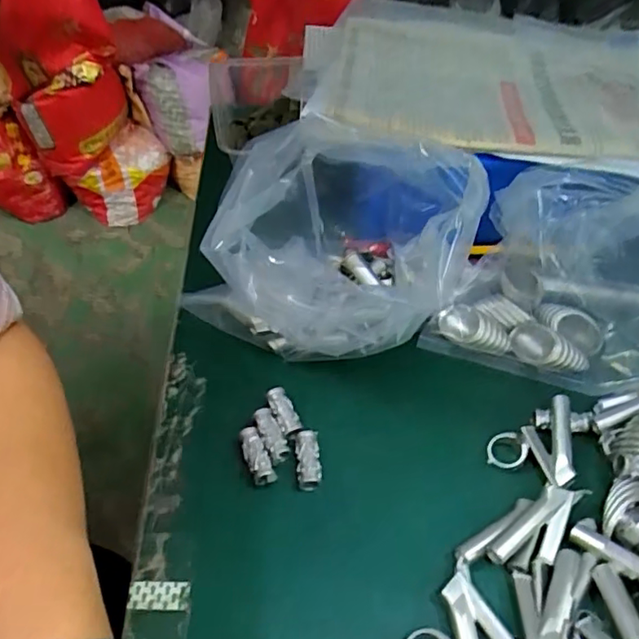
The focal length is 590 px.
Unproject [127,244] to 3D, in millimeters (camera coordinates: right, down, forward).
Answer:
(-560, -220, 1733)

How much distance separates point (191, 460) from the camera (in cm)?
33.7

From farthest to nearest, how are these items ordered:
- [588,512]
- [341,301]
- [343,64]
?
1. [343,64]
2. [341,301]
3. [588,512]

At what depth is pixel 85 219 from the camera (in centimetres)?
183.9

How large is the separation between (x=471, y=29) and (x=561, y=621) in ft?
1.519

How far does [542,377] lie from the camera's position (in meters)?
0.377

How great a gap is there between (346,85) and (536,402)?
0.277 m

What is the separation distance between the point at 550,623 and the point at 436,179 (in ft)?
0.854

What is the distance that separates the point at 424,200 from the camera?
408 mm

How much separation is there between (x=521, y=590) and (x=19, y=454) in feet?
0.773

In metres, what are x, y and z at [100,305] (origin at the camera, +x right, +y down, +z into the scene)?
(-0.555, -0.036, 1.507)

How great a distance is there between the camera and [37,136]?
5.934 ft

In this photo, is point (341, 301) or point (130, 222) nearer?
point (341, 301)

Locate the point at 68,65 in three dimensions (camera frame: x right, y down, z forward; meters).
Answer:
(-0.757, -0.767, 1.793)

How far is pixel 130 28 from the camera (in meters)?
2.397

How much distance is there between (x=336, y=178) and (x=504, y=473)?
0.217 metres

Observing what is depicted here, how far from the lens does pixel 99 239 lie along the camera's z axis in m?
1.811

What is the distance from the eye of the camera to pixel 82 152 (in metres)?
1.810

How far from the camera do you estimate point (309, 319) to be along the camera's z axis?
0.384 metres

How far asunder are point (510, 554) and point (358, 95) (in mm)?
323

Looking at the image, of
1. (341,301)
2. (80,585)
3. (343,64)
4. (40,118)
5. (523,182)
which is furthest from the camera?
(40,118)

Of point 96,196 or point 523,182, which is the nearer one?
point 523,182
